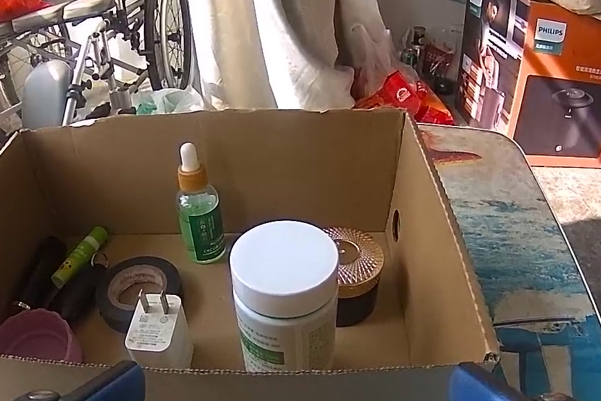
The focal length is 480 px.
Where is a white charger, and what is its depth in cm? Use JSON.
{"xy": [158, 334], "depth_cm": 27.8}
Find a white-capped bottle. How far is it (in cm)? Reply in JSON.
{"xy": [284, 299], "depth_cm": 21.8}
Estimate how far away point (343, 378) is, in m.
0.178
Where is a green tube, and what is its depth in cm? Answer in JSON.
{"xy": [81, 255], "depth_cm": 38.2}
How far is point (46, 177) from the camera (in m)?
0.377
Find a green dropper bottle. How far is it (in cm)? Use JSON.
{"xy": [200, 215], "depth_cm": 35.9}
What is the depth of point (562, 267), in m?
0.383
